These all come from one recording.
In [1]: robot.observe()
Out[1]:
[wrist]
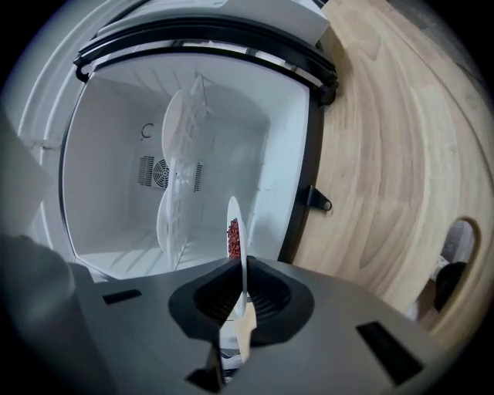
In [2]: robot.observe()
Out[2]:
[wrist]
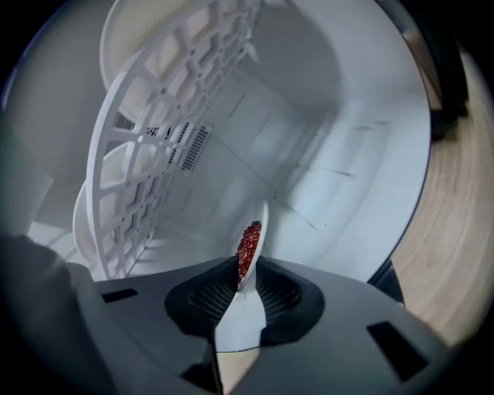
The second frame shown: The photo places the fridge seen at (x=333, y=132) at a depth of thirteen centimetres.
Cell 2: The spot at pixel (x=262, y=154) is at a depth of twenty centimetres.
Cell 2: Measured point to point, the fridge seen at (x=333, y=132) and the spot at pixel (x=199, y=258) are thirty-two centimetres apart.
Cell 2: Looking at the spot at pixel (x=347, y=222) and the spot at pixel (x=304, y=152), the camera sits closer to the spot at pixel (x=347, y=222).
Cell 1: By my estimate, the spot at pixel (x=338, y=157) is fourteen centimetres from the camera.
